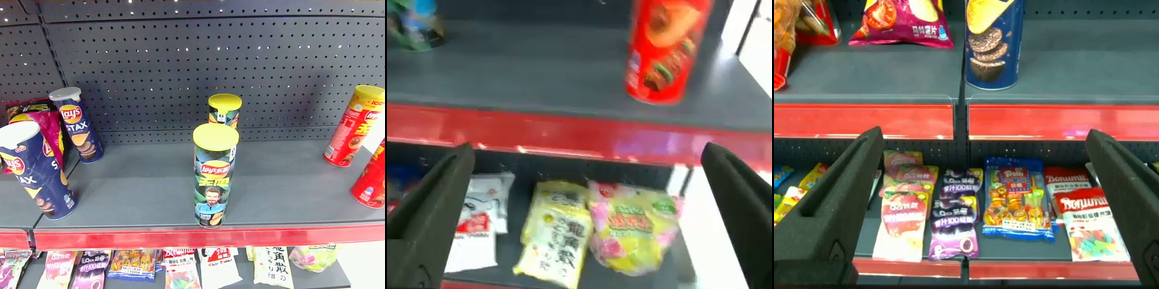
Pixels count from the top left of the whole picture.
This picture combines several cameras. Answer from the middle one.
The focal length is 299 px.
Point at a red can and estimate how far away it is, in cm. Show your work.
Pixel: (664, 50)
Edge pixels: (630, 46), (696, 53)
Apparent span = √((696 - 630)² + (53 - 46)²) = 66 px
Physical span ≈ 6.2 cm
Distance = focal length × physical span / apparent span = 299 × 6.2 / 66 = 28.1 cm
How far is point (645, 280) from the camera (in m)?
0.627
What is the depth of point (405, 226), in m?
0.083
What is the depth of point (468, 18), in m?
0.534
